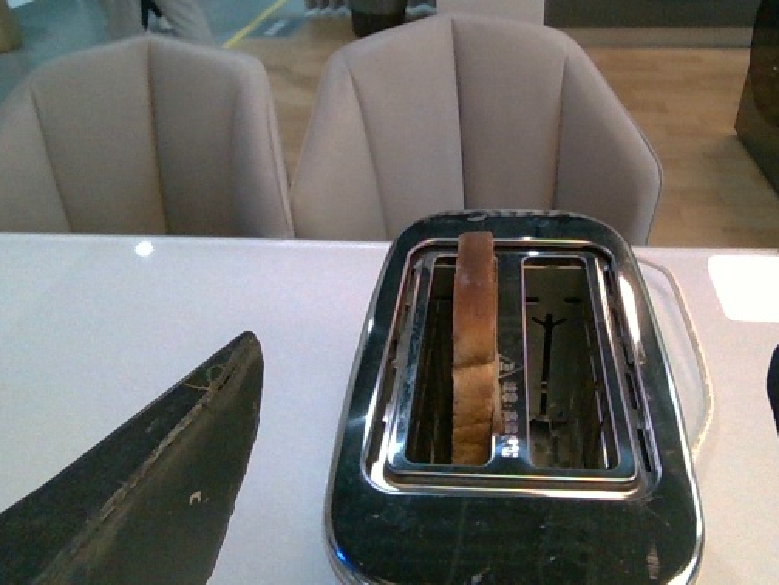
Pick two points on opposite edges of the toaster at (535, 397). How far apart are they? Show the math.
Real span: about 15.2 cm
Edge pixels: (346, 397), (676, 397)
Apparent span = 676 - 346 = 330 px
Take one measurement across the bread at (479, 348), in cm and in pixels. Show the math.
Real span: about 1.9 cm
Edge pixels: (453, 348), (496, 348)
Apparent span = 496 - 453 = 43 px
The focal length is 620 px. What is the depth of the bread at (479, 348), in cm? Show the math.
Depth = focal length * real span / apparent span = 620 * 1.9 / 43 = 27.4 cm
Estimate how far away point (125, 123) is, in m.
0.85
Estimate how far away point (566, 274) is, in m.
0.38
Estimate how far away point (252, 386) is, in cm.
9.6
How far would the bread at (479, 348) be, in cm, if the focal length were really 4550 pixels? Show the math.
Depth = focal length * real span / apparent span = 4550 * 1.9 / 43 = 201.0 cm
